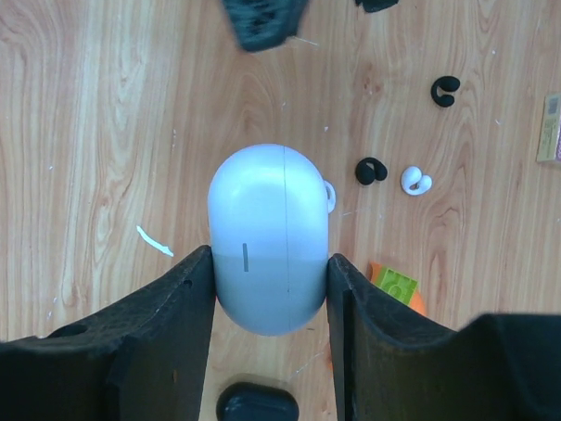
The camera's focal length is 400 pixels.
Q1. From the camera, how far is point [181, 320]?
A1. 100mm

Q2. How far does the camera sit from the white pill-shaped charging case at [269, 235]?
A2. 122mm

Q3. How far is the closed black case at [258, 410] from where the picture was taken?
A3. 303mm

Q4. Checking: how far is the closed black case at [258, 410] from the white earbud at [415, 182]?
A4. 225mm

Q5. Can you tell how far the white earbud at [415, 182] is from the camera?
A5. 340mm

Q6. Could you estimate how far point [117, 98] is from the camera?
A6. 282mm

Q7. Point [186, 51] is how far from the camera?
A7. 292mm

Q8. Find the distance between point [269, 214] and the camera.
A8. 120mm

